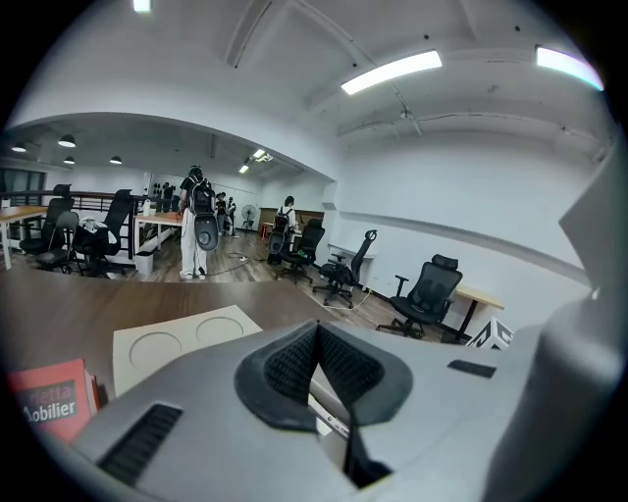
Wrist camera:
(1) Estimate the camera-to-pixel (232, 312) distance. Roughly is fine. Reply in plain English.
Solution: 0.3 metres, roughly.
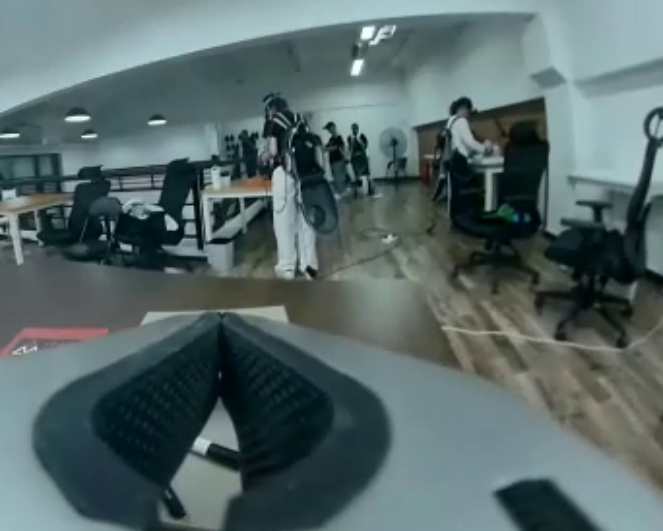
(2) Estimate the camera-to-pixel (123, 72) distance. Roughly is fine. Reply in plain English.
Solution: 2.0 metres, roughly.
